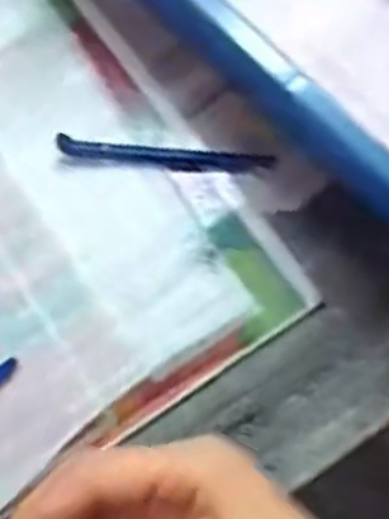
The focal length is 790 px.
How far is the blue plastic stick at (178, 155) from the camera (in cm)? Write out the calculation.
Opposite edges: (56, 146), (270, 168)
Physical size: about 12.6 cm
Size in pixels = sqrt((270 - 56)^2 + (168 - 146)^2) = 215 px
Depth = focal length * physical size / size in pixels = 790 * 12.6 / 215 = 46.3 cm
